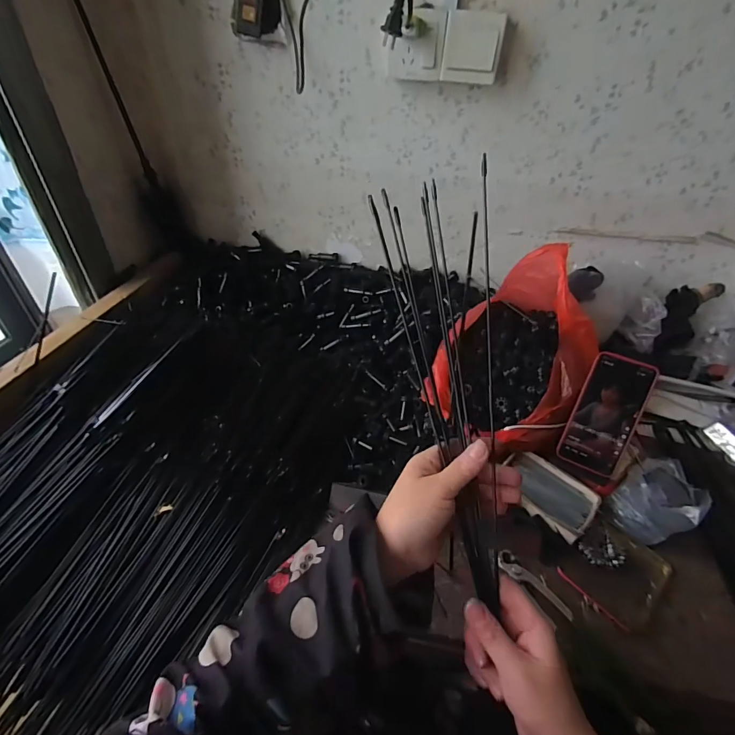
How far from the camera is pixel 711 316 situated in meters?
0.722

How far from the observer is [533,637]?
29.3cm

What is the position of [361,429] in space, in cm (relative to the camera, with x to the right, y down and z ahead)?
(-1.0, 9.9, 63.3)

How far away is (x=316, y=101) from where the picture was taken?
71.6 cm

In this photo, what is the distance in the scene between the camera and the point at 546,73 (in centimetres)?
63.5

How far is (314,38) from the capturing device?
66.2 centimetres

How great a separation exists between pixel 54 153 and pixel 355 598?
78.8cm

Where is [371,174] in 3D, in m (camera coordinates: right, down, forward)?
(0.008, -0.378, 0.775)

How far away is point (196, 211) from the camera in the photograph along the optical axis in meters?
0.877

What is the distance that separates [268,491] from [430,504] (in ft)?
1.026

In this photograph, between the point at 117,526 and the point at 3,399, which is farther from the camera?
the point at 3,399

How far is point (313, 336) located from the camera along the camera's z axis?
798 millimetres

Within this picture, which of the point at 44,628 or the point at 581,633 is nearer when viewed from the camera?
the point at 44,628

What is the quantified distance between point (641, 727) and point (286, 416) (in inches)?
21.14

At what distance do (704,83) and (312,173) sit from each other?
2.153ft

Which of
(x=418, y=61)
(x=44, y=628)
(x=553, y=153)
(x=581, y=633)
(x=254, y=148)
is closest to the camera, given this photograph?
(x=44, y=628)

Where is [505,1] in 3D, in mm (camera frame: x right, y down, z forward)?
(207, -549, 594)

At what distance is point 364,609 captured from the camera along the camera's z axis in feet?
0.890

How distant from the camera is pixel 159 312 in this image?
724 millimetres

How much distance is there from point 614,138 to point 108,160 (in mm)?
904

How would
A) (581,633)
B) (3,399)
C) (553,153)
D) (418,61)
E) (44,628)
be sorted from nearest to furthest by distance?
(44,628)
(581,633)
(3,399)
(418,61)
(553,153)

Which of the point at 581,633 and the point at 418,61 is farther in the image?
the point at 418,61

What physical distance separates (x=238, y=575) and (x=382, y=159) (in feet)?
2.391
